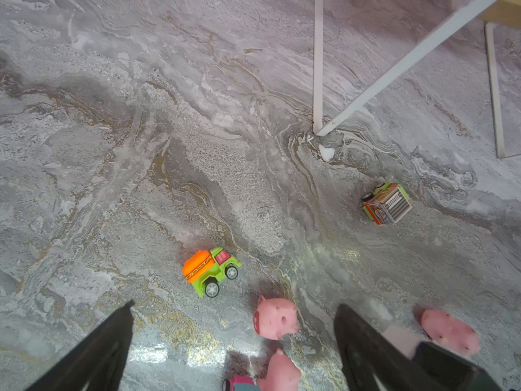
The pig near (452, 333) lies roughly 28.3 centimetres from the fingertips.
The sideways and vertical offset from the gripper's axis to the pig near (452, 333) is 23.1 centimetres right and 14.1 centimetres down.
